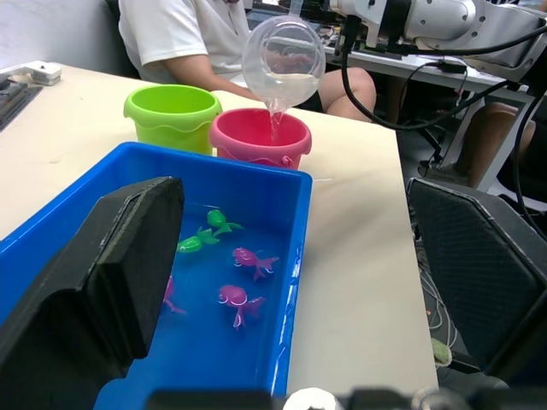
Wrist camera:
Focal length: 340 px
The white shirt at pixel column 197, row 33 or the cup at pixel column 284, row 56, farther from camera?
white shirt
What's the camera's distance to the pink bucket at pixel column 261, row 137? Give it in mm.
412
how far away is the point at column 449, row 245 from the camera in this shot
Give it in mm.
78
